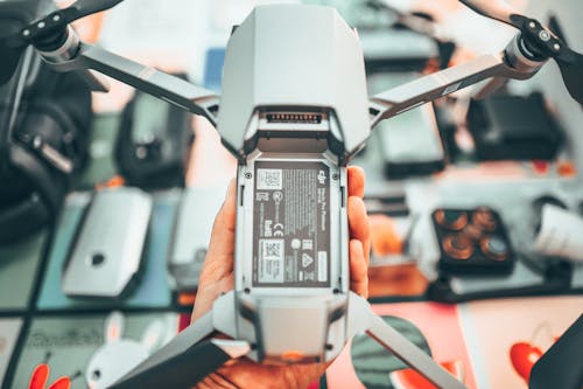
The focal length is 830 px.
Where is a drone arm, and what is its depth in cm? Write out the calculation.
Position in the image: (134, 77)
Endpoints: (41, 51), (216, 105)
Span in the image = √((216 − 41)² + (105 − 51)²) = 183 px
Actual span ≈ 10.5 cm
Distance = focal length × actual span / span in the image = 830 × 10.5 / 183 = 47.6 cm
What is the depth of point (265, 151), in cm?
46.5
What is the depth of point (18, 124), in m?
0.600
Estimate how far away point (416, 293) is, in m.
0.600
